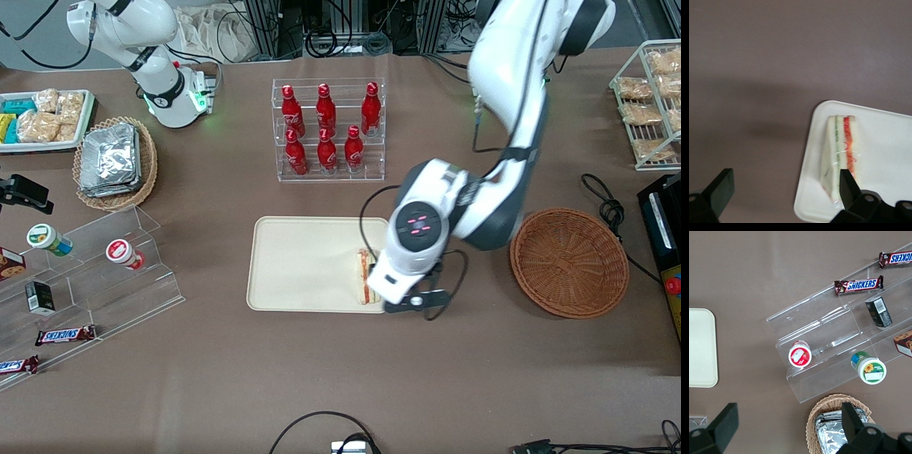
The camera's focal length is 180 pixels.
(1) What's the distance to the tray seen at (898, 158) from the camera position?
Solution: 35.3 cm
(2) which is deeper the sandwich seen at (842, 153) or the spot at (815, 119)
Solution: the spot at (815, 119)
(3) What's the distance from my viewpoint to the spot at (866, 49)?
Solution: 31.6 cm
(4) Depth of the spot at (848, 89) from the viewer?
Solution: 33.1 cm
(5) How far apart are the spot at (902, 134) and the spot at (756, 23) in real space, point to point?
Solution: 34.0 cm
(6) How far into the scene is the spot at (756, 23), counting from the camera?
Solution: 31.7 cm
